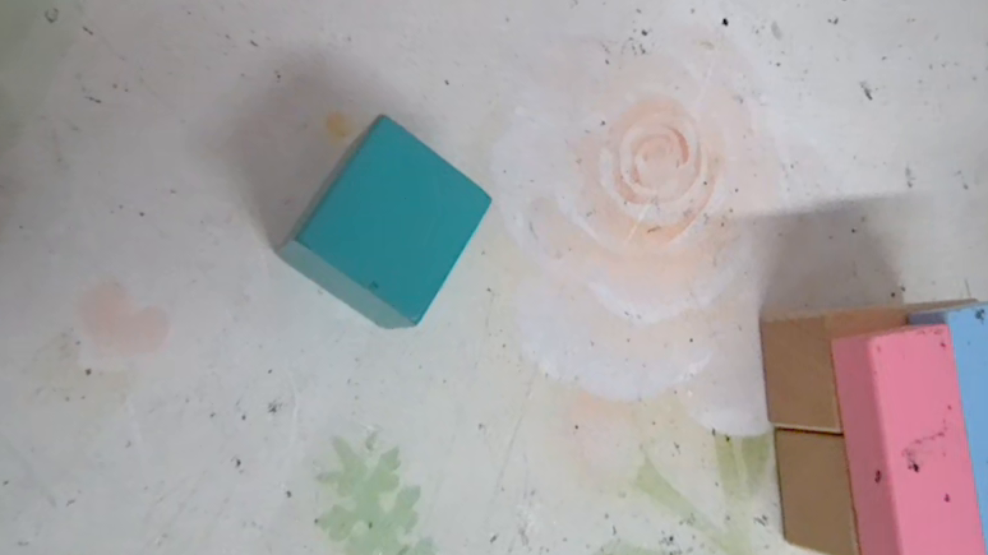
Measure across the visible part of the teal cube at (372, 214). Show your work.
Physical size ≈ 3.0 cm
Endpoints: (327, 183), (451, 269)
Size in the image = sqrt((451 - 327)^2 + (269 - 183)^2) = 151 px
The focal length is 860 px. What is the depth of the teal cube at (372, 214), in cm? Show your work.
Depth = focal length * physical size / size in the image = 860 * 3.0 / 151 = 17.1 cm
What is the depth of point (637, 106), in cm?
24.3
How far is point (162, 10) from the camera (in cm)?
19.0
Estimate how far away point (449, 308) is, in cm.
20.9
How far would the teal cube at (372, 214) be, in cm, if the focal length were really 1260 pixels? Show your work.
Depth = focal length * physical size / size in the image = 1260 * 3.0 / 151 = 25.0 cm
